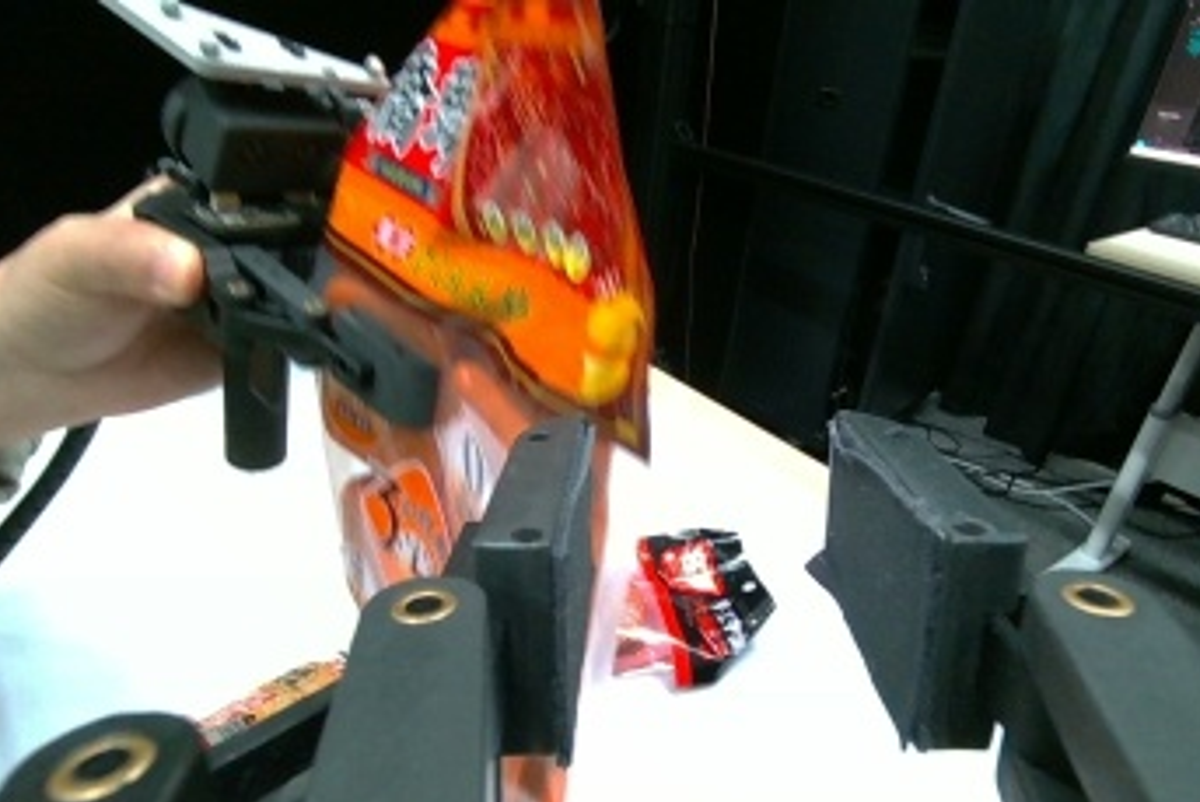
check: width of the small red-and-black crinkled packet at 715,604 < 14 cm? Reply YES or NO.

YES

